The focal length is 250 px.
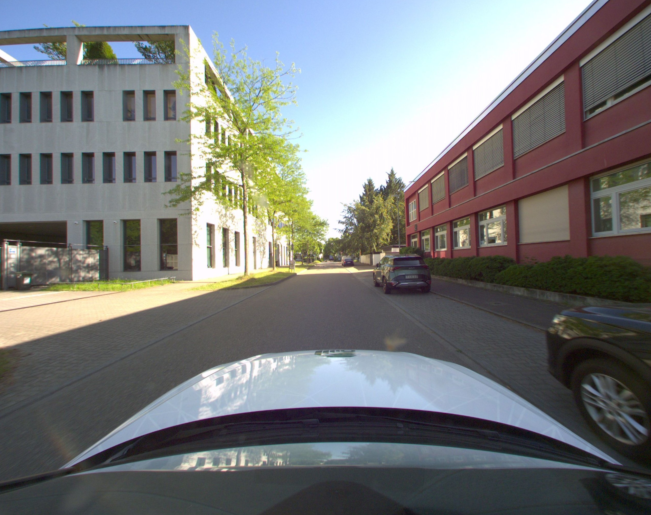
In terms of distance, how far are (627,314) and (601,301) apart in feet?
2.65

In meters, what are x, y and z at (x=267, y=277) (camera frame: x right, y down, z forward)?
(-4.16, 1.44, 18.18)

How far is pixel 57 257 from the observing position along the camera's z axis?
15205 mm

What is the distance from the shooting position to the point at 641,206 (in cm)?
778

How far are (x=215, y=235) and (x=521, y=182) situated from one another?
70.4ft

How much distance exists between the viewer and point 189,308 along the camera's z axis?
820 centimetres

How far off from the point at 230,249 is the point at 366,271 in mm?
13917

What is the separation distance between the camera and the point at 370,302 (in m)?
8.41

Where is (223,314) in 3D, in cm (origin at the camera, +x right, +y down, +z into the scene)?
(-291, 160, 721)

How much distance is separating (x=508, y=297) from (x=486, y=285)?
257 centimetres

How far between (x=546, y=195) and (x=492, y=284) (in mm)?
3878

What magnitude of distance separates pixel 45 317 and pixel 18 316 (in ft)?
3.18

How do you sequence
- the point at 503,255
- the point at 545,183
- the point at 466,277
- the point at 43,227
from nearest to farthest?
the point at 545,183 → the point at 503,255 → the point at 466,277 → the point at 43,227

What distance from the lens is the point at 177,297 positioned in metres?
10.5

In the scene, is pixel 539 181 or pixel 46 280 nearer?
pixel 539 181

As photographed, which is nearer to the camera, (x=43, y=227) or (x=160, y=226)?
(x=160, y=226)

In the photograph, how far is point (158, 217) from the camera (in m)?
18.5

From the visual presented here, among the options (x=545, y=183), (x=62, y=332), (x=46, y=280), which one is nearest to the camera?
(x=62, y=332)

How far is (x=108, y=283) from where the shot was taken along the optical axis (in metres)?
15.0

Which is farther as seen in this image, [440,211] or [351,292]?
[440,211]

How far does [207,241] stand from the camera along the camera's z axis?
854 inches

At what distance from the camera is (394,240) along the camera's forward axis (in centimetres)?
4475

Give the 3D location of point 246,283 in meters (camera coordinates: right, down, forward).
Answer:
(-4.66, 1.51, 14.92)
